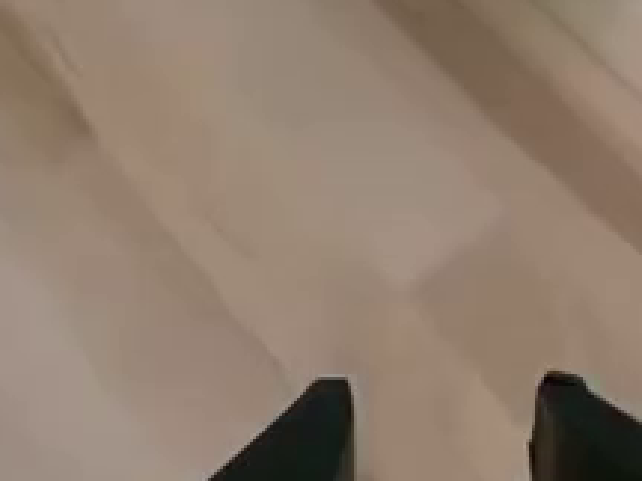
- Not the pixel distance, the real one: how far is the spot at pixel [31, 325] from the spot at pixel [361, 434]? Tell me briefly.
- About 10.6 cm apart.
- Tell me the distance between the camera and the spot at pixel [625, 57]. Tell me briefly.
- Around 34.9 cm.
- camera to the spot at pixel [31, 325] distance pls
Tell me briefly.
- Estimated at 29.8 cm.
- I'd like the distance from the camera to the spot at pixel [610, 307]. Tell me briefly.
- 30.6 cm, roughly.
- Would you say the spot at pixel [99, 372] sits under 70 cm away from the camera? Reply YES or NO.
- YES
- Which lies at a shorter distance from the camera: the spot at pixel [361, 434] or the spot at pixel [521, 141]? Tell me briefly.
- The spot at pixel [361, 434] is nearer the lens.
